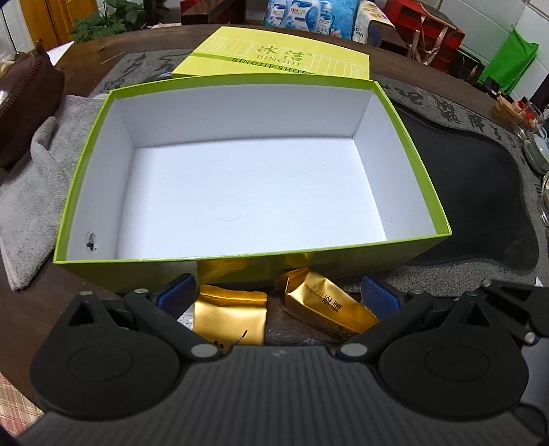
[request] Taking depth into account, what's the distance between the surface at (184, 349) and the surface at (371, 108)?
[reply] 28.6 cm.
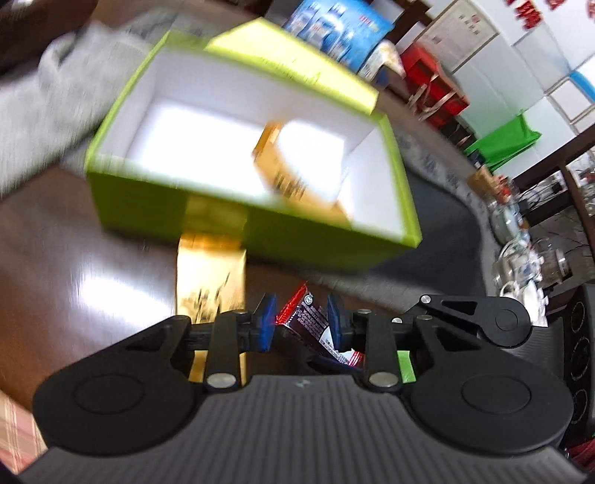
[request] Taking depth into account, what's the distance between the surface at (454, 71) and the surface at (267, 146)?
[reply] 159.8 cm.
